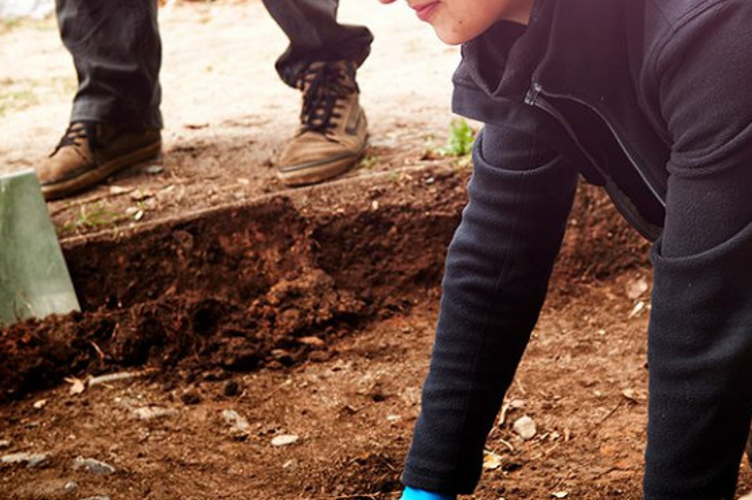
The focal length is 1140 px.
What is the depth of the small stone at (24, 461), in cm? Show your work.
Edges: (0, 458), (49, 459)
Real span ≈ 10.3 cm
Span in the image = √((49 − 0)² + (459 − 458)²) = 49 px
Distance = focal length × real span / span in the image = 1140 × 10.3 / 49 = 239.6 cm
